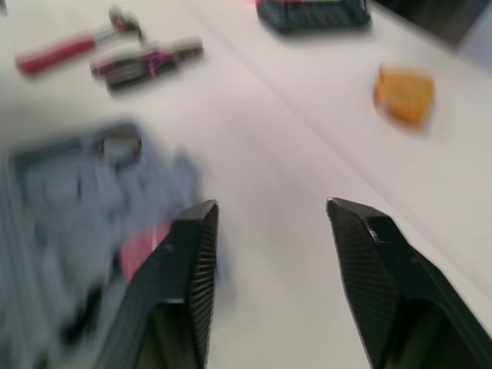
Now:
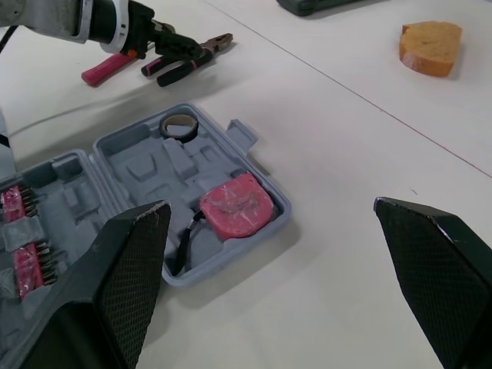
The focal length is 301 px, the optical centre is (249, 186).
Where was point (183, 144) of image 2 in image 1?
[118, 168]
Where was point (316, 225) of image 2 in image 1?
[252, 293]
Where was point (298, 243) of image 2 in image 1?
[228, 314]
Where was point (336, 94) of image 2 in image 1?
[301, 132]
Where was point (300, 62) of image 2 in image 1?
[270, 89]
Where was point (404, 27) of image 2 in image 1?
[380, 69]
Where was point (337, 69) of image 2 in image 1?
[307, 103]
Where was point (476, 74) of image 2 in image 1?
[442, 133]
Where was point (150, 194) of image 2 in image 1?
[63, 229]
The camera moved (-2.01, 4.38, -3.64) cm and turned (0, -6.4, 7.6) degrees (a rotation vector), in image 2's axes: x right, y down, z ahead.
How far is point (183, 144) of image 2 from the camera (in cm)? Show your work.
In image 1: (118, 168)
Lens distortion: small
Corrected for the turn = (118, 168) rotated by (0, 6.4, -7.6) degrees = (155, 183)
Parallax in y = 183 - 144 = 39 px
Pixels from centre = 183 - 186 = -3 px
Depth = (focal length * move down - pixels from centre * move ahead) / parallax = (301 * 4.38 - (-3) * (-3.64)) / 39 = (1318.38 - 10.92) / 39 = 1307.46 / 39 = 33.5 cm
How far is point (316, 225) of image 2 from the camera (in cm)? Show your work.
In image 1: (252, 293)
Lens distortion: small
Corrected for the turn = (252, 293) rotated by (0, 6.4, -7.6) degrees = (300, 290)
Parallax in y = 290 - 225 = 65 px
Pixels from centre = 290 - 186 = 104 px
Depth = (focal length * move down - pixels from centre * move ahead) / parallax = (301 * 4.38 - 104 * (-3.64)) / 65 = (1318.38 - (-378.56)) / 65 = 1696.94 / 65 = 26.1 cm
